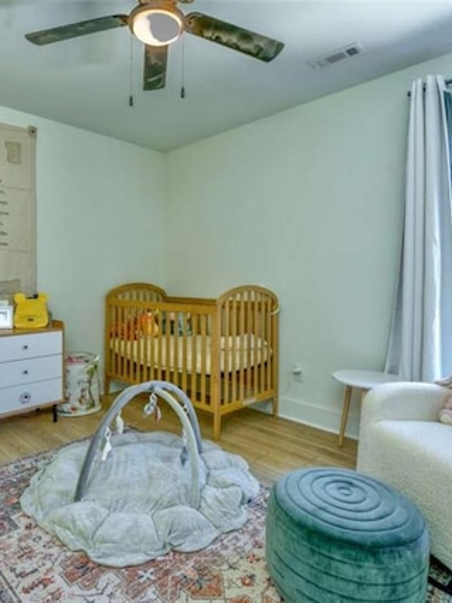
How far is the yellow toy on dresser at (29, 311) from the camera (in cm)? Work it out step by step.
Opposite edges: (22, 293), (22, 330)
True size ≈ 26.7 cm
Apparent size = 330 - 293 = 37 px
Focal length ≈ 390 px
Depth = focal length * true size / apparent size = 390 * 26.7 / 37 = 281.4 cm
